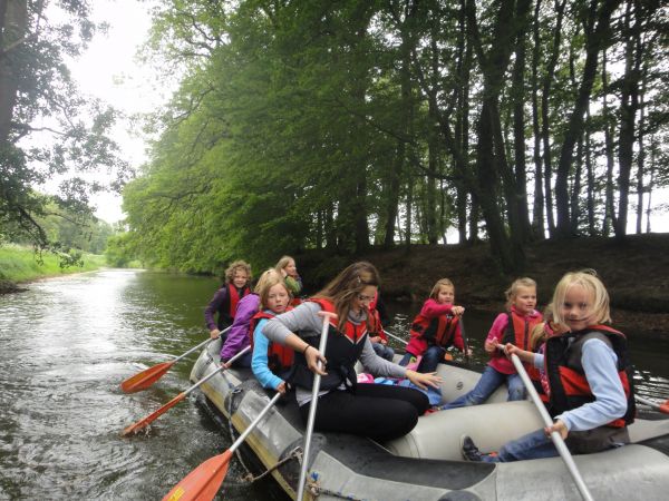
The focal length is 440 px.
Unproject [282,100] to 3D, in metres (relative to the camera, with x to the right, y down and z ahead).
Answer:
(-1.24, -3.58, 10.39)

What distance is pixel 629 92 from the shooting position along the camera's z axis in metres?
10.4

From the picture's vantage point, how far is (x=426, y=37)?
33.6ft

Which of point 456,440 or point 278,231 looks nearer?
point 456,440

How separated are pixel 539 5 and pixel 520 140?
3964 mm

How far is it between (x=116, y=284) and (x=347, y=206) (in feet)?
56.9

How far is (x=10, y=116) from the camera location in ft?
31.1

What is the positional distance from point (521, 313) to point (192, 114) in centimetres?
1446

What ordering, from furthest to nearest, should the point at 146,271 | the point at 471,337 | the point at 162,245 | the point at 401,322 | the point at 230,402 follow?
the point at 146,271 > the point at 162,245 > the point at 401,322 > the point at 471,337 > the point at 230,402

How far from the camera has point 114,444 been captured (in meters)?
4.27

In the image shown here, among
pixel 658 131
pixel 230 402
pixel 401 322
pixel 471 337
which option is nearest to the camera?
pixel 230 402

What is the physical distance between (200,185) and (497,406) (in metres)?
15.7

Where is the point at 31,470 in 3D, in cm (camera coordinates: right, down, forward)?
(-261, 190, 375)

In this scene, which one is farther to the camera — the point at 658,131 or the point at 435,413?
the point at 658,131

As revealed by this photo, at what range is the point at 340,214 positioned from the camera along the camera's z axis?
54.7 feet

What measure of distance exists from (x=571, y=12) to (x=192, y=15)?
1349cm

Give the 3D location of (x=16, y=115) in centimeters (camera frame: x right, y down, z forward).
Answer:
(-749, -319, 1024)

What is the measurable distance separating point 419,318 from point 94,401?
4216mm

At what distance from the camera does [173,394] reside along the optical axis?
19.3 feet

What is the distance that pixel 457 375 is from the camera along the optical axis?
452 centimetres

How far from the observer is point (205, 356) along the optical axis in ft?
19.1

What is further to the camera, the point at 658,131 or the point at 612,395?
the point at 658,131

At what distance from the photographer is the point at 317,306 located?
282 cm
